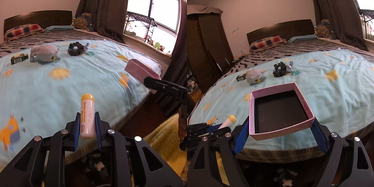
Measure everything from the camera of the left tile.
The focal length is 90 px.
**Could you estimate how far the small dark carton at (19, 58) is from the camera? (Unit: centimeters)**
24.0 cm.

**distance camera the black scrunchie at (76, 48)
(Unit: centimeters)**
31.8 cm.

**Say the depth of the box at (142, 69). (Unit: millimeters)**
134 mm.

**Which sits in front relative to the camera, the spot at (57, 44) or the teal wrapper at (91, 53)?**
The teal wrapper at (91, 53).

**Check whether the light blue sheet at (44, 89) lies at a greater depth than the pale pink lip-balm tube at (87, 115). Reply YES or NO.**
YES.

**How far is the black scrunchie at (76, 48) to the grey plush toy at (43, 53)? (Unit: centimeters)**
13.9 cm.

